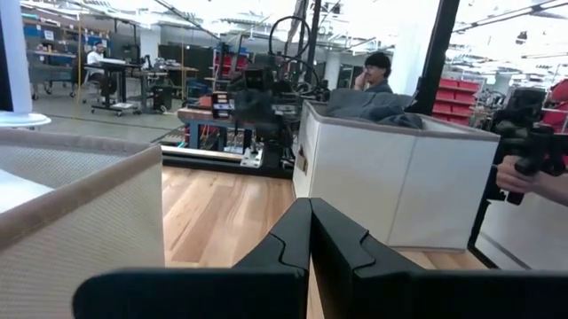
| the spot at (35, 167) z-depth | 0.180 m |
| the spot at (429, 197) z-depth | 0.461 m |
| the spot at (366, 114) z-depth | 0.537 m |
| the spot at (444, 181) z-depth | 0.454 m |
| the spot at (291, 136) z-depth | 0.756 m |
